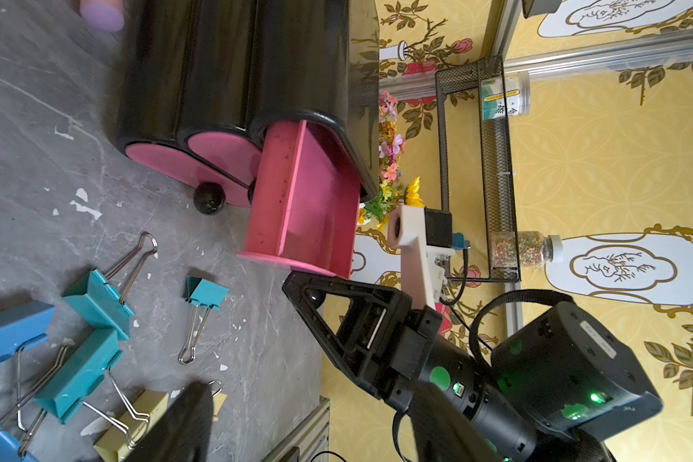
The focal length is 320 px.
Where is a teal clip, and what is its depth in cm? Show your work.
Position in the image: (77, 379)
Opposite edges: (67, 360), (97, 385)
Span in pixels = √((97 − 67)² + (385 − 360)²) = 39 px
Actual span ≈ 2.6 cm
Distance from the camera = focal length × actual span ÷ span in pixels = 320 × 2.6 ÷ 39 = 21.3 cm
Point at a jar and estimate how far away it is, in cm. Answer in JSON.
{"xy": [538, 248], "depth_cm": 58.2}
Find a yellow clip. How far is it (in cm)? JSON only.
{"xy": [151, 403], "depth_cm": 26.6}
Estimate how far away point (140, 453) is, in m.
0.069
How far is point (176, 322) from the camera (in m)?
0.314
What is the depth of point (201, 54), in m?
0.227
